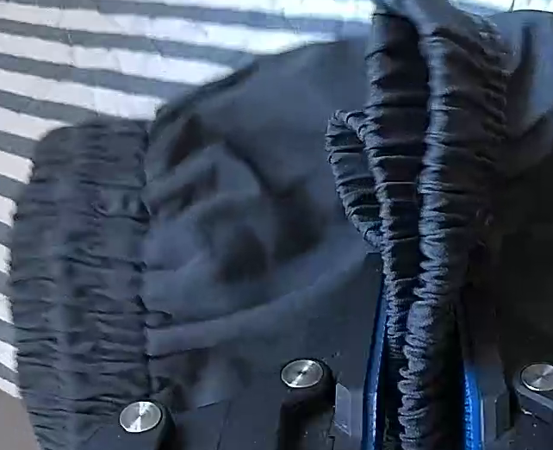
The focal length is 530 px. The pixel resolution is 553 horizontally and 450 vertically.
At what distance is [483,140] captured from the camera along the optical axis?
0.089 metres

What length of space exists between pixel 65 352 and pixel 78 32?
16.3 cm

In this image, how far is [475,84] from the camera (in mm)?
88

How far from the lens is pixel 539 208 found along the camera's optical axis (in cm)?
13.8

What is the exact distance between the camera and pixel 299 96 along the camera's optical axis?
167 mm

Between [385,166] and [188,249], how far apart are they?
0.277ft

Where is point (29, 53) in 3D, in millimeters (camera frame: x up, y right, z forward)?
(82, -137, 254)

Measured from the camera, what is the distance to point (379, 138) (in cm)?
9.4

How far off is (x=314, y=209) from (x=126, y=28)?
148mm

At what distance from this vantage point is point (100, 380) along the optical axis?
6.27 inches

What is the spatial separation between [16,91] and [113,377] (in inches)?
6.52

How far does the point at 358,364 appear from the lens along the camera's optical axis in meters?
0.082

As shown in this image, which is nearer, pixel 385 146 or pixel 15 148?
pixel 385 146

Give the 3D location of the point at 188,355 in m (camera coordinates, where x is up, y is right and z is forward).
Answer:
(-0.039, -0.028, 0.157)

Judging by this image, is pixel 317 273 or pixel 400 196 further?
pixel 317 273

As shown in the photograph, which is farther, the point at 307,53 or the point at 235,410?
the point at 307,53

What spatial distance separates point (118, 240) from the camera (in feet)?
0.566

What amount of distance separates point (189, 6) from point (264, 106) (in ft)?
0.322

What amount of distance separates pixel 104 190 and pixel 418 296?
0.127 meters

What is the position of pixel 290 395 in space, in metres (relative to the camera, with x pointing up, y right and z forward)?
(-0.026, 0.001, 0.078)

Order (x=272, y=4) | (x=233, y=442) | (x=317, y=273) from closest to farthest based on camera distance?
(x=233, y=442) → (x=317, y=273) → (x=272, y=4)

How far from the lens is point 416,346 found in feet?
0.278

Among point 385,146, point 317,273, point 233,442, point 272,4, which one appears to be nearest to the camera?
point 233,442
